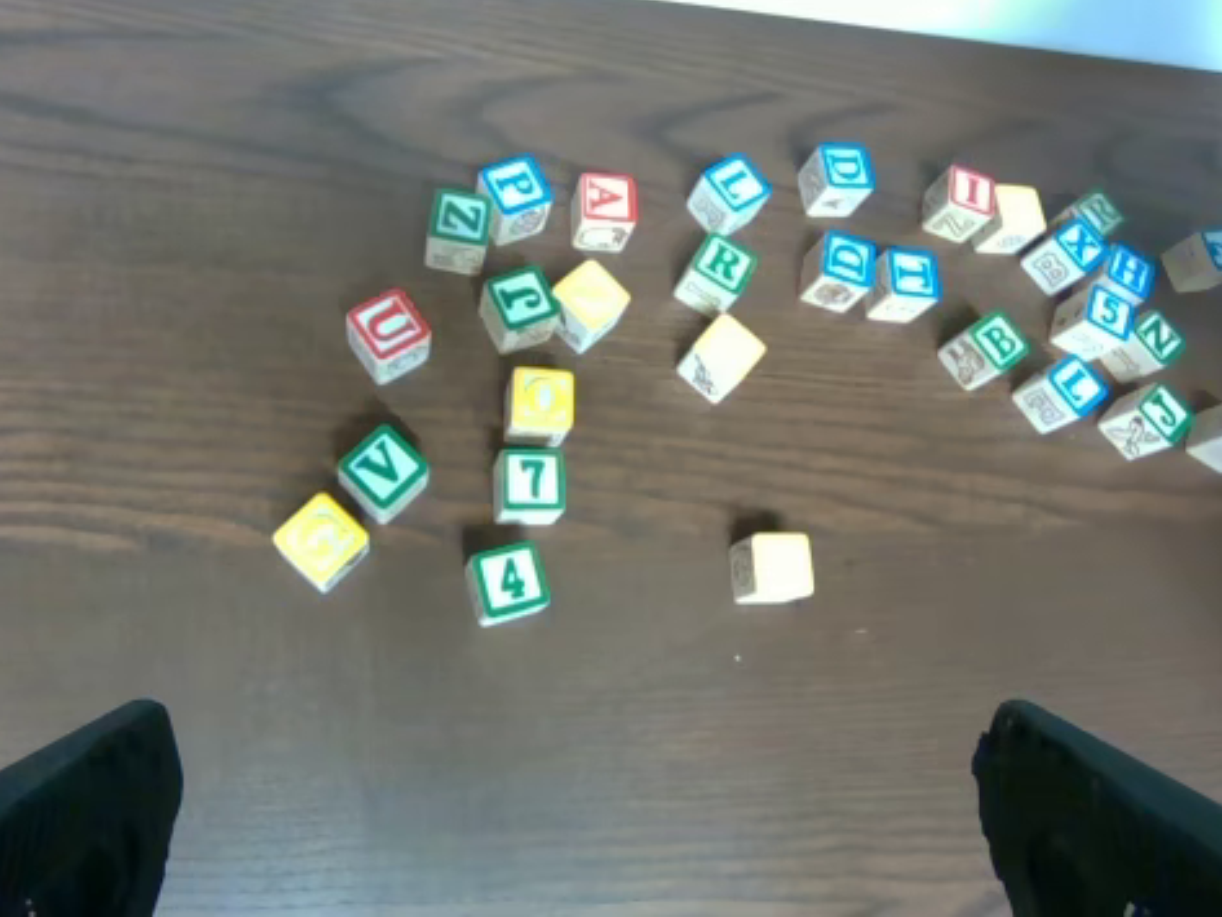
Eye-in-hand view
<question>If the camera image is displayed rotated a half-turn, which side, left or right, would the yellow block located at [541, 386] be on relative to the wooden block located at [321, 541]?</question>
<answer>left</answer>
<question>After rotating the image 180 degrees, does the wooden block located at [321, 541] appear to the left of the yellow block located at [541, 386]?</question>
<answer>no</answer>
